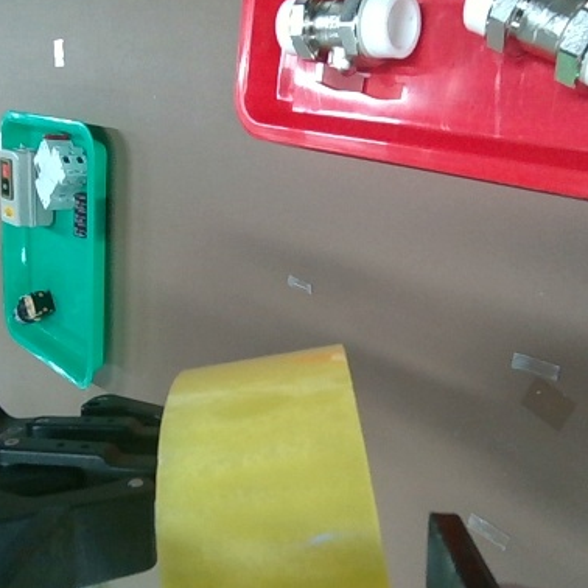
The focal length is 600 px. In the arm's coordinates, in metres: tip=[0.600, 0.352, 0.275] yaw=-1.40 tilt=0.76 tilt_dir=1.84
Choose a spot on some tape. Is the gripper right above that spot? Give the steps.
Tape: pixel (269, 490)
Spot straight below the gripper: (256, 524)
Gap right in the image ≈ 0.006 m
Gap up in the image ≈ 0.013 m
Image right, in the arm's axes = (cos(yaw), sin(yaw)) = (cos(-1.40), sin(-1.40)) = (0.170, -0.985)
Image up, in the arm's axes = (-sin(yaw), cos(yaw)) = (0.985, 0.170)
Move = gap right * image right + gap up * image up = 0.006 * (0.170, -0.985) + 0.013 * (0.985, 0.170) = (0.014, -0.004) m
New position = tip + move = (0.600, 0.352) + (0.014, -0.004) = (0.614, 0.348) m
Length of the move = sqrt(0.014^2 + (-0.004)^2) = 0.015 m
Lined up (within 0.02 m)? 0.015 < 0.02, so yes
